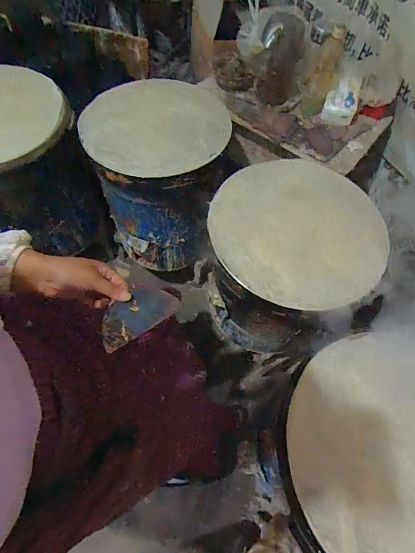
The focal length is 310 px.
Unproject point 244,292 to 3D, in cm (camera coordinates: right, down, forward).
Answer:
(7.2, 3.1, 60.9)

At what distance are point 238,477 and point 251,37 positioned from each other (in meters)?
1.501

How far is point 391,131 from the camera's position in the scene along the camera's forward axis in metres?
1.008

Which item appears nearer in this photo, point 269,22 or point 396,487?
point 396,487

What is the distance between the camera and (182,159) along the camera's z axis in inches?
29.71

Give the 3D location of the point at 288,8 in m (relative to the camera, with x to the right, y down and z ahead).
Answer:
(0.307, -1.012, 1.169)

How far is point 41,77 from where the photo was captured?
819 millimetres

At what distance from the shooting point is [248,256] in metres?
0.626

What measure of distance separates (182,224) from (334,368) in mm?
558

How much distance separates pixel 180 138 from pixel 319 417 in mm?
703

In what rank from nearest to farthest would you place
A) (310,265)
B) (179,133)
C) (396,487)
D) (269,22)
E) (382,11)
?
1. (396,487)
2. (310,265)
3. (179,133)
4. (382,11)
5. (269,22)

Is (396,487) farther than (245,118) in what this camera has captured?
No

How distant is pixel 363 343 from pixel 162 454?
1.344 feet

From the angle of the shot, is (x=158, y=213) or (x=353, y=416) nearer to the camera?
(x=353, y=416)

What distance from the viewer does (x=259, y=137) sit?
3.119ft

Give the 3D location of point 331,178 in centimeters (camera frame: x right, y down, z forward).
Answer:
(30.0, -23.6, 74.8)

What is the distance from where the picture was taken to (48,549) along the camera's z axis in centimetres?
43.1

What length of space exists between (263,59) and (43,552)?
1.265 meters

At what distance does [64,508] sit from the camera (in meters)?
0.461

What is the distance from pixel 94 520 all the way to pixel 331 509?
1.169ft

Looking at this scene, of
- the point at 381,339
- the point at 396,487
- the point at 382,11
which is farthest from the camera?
the point at 382,11

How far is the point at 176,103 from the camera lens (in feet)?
2.772

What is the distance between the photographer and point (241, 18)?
3.869ft
